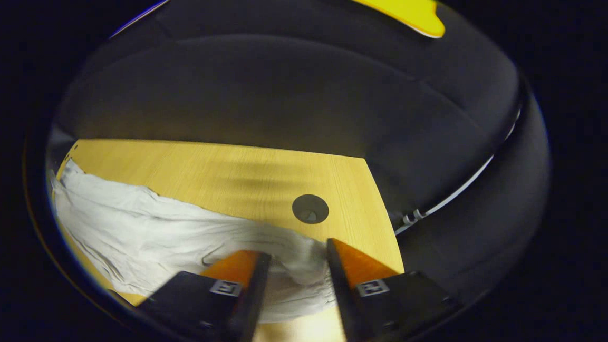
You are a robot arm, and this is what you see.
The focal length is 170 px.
Query: Relative to the camera, is the counter at pixel (223, 169) nearer than the spot at pixel (298, 53)? Return a boolean.
Result: false
Query: Please tell me the depth of the spot at pixel (374, 207) as seen from the camera. Answer in inches.
Result: 9.8
Query: Can you tell me which is farther away, the spot at pixel (355, 140) or the spot at pixel (214, 91)?
Result: spot at pixel (355, 140)
